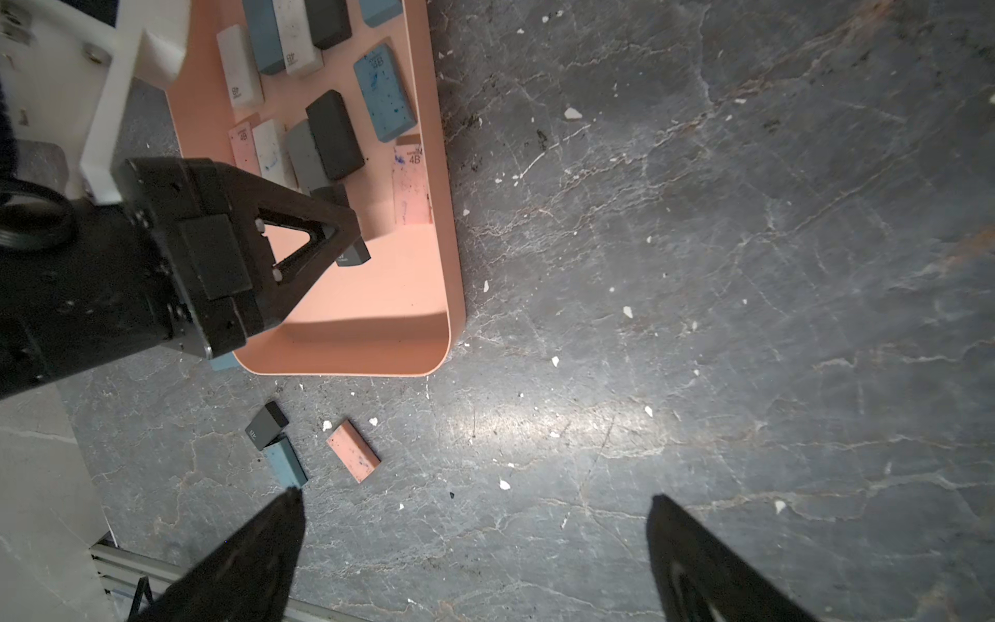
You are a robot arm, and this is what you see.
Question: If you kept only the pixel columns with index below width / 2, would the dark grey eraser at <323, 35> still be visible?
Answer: yes

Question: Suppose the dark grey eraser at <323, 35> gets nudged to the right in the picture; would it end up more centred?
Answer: yes

